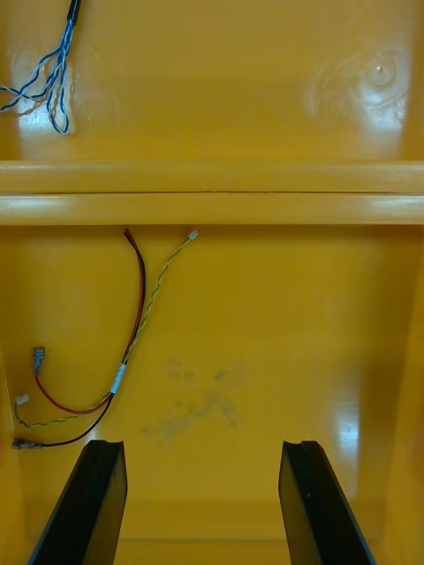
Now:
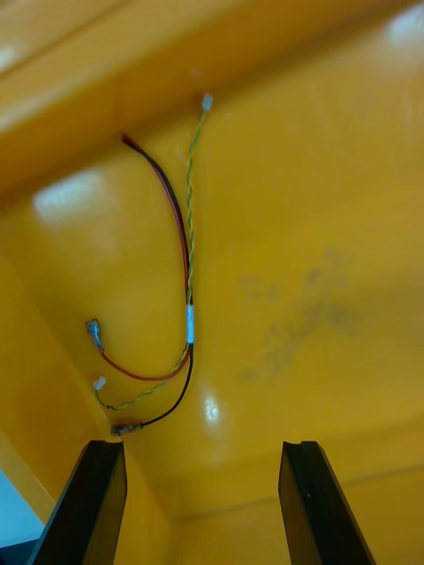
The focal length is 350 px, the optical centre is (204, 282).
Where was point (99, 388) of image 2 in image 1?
[19, 403]
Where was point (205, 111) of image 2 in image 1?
[189, 239]
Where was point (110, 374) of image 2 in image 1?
[35, 395]
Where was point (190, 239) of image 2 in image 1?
[143, 318]
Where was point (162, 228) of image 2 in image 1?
[126, 302]
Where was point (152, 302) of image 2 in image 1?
[95, 351]
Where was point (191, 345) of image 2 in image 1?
[112, 394]
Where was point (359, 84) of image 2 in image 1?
[292, 266]
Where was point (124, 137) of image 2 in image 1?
[126, 231]
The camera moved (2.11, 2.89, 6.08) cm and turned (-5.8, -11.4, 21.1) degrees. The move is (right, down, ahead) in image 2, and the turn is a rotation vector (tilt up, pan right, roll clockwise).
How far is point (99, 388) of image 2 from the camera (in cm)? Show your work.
In image 1: (19, 403)
Lens distortion: small
With the camera's turn undone = (19, 403) rotated by (5.8, 11.4, -21.1) degrees = (147, 399)
Disparity in x = 147 − 99 = 48 px
Pixels from centre = 147 − 204 = -57 px
Depth = (focal length × move right − pixels from centre × move ahead) / disparity = (350 × 2.11 − (-57) × 6.08) / 48 = (738.5 − (-346.56)) / 48 = 1085.06 / 48 = 22.6 cm
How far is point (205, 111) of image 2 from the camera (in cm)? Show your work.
In image 1: (189, 239)
Lens distortion: small
With the camera's turn undone = (189, 239) rotated by (5.8, 11.4, -21.1) degrees = (236, 198)
Disparity in y = 198 − 111 = 87 px
Pixels from centre = 198 − 282 = -84 px
Depth = (focal length × move down − pixels from centre × move ahead) / disparity = (350 × 2.89 − (-84) × 6.08) / 87 = (1011.5 − (-510.72)) / 87 = 1522.22 / 87 = 17.5 cm
